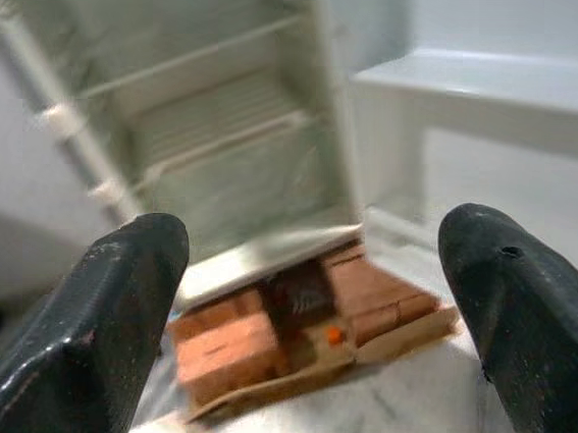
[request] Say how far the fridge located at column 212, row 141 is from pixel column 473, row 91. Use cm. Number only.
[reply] 46.4
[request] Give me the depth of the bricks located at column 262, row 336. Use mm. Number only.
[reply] 826
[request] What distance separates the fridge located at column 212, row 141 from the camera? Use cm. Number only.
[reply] 74.1
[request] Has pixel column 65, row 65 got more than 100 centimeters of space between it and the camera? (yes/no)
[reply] no
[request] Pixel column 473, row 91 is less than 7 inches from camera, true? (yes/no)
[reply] no
